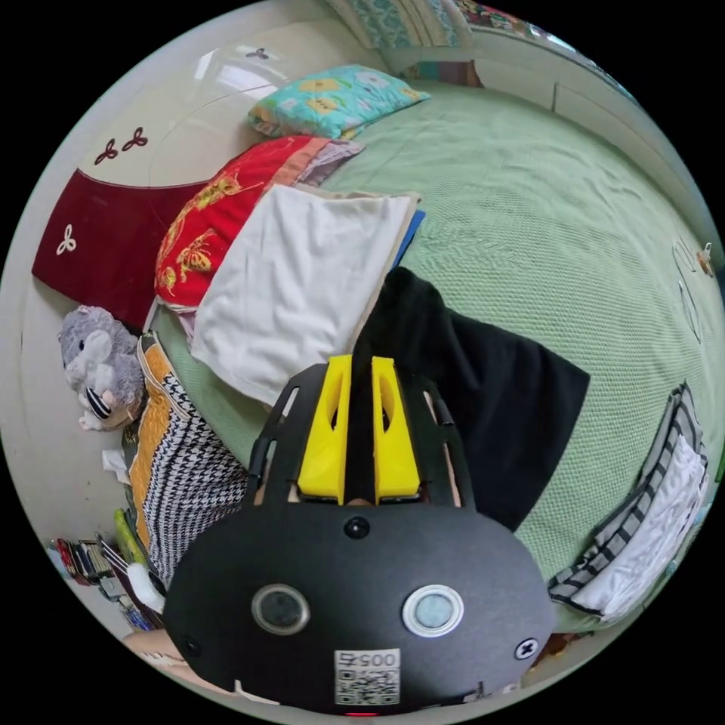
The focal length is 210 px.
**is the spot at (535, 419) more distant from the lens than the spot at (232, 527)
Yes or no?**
yes

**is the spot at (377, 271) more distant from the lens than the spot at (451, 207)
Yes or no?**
no

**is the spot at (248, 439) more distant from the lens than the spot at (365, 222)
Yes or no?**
yes

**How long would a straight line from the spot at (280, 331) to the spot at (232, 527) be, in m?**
0.206 m

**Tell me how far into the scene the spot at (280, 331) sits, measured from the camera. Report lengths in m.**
0.220 m

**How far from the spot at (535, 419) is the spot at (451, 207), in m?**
0.311 m

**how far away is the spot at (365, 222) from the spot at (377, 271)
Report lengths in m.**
0.077 m

